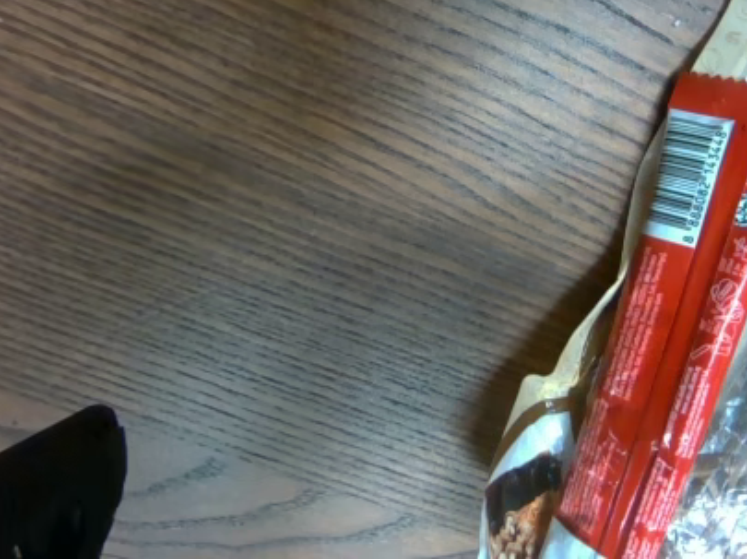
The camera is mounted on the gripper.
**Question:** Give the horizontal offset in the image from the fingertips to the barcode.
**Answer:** 66 mm to the right

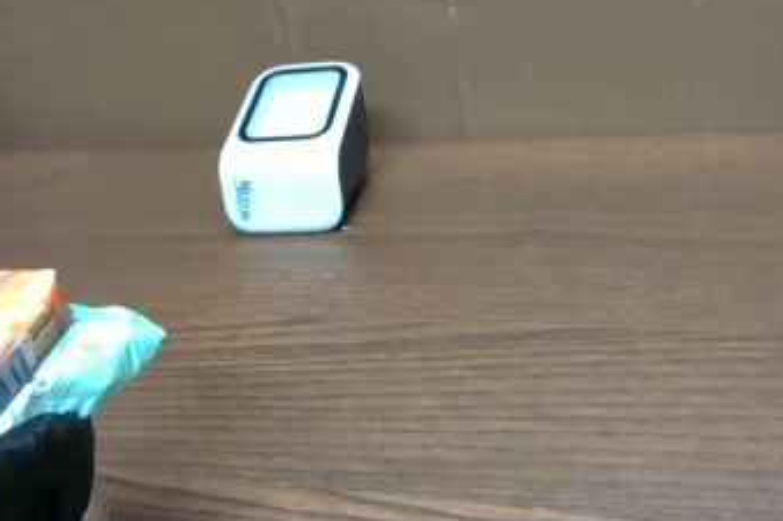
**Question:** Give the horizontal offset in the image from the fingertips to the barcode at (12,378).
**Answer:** 138 mm to the left

